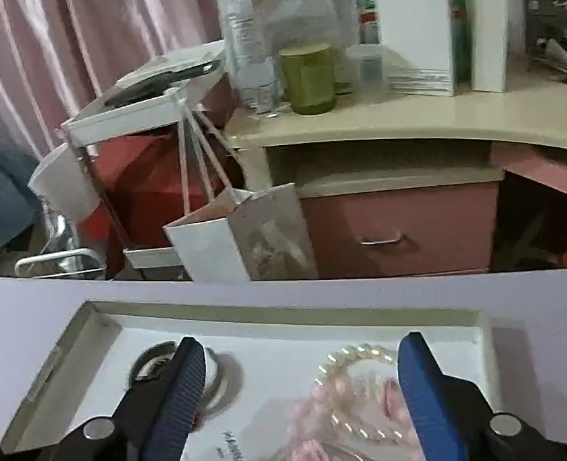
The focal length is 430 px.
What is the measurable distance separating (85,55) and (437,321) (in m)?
0.936

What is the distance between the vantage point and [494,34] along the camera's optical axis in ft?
1.709

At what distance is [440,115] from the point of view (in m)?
0.543

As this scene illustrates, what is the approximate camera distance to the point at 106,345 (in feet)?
1.009

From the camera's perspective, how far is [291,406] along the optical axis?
23.8 cm

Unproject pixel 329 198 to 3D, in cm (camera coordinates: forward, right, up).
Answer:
(63.8, 6.9, 4.9)

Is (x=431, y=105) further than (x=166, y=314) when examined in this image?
Yes

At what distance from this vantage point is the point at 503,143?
1.786ft

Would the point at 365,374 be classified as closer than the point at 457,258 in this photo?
Yes

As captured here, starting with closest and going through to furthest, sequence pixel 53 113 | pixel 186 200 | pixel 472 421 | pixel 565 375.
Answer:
pixel 472 421, pixel 565 375, pixel 186 200, pixel 53 113

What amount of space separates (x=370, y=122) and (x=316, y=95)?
0.089 m

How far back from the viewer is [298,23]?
1.881 feet

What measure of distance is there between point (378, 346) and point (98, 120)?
1.667 ft

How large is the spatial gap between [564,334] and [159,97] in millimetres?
525

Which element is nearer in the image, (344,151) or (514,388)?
(514,388)

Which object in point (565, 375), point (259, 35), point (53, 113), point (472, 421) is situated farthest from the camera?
point (53, 113)

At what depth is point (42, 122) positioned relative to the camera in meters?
0.963

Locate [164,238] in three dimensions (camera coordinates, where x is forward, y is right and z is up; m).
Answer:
(0.694, -0.198, -0.013)

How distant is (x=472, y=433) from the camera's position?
72 mm

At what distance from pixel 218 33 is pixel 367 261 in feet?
1.893

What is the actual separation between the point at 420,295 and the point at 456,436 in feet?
0.735

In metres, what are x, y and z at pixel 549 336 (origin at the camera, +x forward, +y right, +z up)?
(0.230, 0.170, -0.068)

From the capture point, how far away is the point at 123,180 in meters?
0.667
